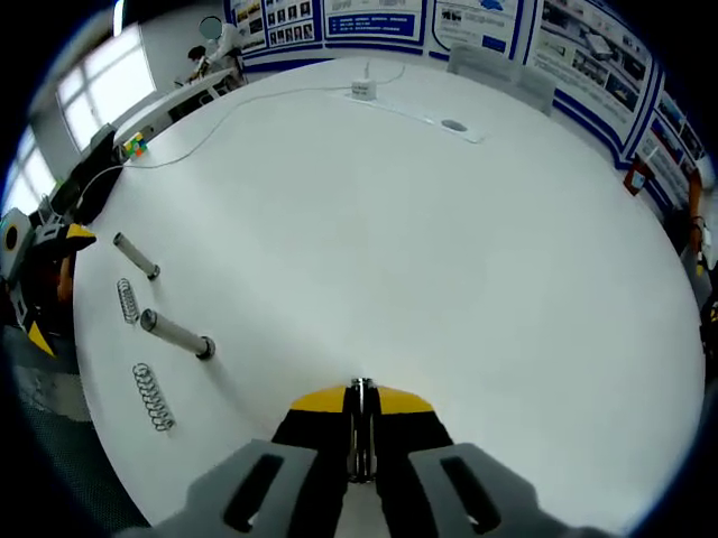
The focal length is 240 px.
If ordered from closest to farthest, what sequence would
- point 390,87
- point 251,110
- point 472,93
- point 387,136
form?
point 387,136 → point 251,110 → point 390,87 → point 472,93

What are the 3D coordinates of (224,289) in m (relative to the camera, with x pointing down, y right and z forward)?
(0.010, -0.100, 0.151)

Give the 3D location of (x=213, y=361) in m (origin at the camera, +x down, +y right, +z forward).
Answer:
(0.056, -0.097, 0.125)

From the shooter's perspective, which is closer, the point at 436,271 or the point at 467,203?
the point at 436,271

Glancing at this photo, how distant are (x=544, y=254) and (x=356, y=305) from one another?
175mm

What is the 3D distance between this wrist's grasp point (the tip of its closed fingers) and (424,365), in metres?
0.033

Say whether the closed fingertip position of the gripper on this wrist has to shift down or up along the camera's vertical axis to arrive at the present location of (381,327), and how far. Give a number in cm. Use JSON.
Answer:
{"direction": "up", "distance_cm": 3.1}

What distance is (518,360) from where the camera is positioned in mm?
126

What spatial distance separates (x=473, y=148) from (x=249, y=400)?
350mm

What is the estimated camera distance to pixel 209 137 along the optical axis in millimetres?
293

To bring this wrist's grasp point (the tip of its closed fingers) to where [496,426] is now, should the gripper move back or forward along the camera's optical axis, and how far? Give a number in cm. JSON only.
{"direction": "back", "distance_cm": 2.0}

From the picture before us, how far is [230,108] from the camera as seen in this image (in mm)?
373

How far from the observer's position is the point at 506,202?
0.200 metres

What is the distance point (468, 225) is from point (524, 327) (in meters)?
0.094

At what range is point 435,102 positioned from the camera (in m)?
0.345

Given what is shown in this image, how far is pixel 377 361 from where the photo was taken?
0.424ft

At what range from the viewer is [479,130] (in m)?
0.289

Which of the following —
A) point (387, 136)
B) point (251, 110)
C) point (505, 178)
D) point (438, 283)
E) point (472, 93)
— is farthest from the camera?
point (472, 93)

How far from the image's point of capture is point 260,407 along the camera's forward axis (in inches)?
4.45

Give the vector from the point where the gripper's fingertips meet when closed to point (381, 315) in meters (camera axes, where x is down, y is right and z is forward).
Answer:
(-0.038, 0.007, 0.018)

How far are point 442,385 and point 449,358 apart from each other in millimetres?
17

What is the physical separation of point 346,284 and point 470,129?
321mm

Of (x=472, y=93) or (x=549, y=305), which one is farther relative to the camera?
(x=472, y=93)

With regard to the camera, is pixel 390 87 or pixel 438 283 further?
pixel 390 87

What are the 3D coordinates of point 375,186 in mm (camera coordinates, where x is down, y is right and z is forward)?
(-81, 11, 203)

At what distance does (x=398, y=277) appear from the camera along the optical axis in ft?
0.513

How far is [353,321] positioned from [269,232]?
99mm
